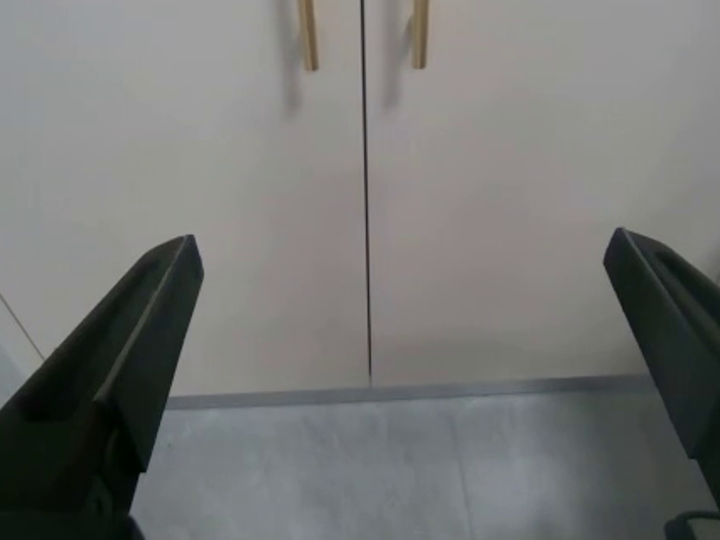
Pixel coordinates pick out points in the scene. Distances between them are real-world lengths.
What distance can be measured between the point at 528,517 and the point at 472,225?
0.409 m

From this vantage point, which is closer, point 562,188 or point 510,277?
point 562,188

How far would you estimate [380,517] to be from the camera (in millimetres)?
704

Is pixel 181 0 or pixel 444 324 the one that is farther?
pixel 444 324

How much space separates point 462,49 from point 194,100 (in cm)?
21.3

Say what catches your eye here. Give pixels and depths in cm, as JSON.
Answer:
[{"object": "cabinet doors", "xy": [375, 130], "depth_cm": 46.7}]

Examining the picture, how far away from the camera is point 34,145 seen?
45.4 centimetres

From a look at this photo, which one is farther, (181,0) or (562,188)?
(562,188)

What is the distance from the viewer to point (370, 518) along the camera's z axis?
0.702 metres

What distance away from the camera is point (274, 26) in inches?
15.82

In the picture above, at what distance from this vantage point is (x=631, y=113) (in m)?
0.469

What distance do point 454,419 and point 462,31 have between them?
56.8cm

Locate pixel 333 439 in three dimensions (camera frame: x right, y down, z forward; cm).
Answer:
(-3.8, 24.2, 78.5)

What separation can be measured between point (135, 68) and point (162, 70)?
0.065 feet

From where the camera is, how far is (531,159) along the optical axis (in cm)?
49.6

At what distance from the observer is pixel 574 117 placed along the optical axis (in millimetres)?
469

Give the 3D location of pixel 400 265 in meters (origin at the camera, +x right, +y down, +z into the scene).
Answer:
(0.043, -0.005, 0.576)

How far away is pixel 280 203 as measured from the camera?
0.512 m
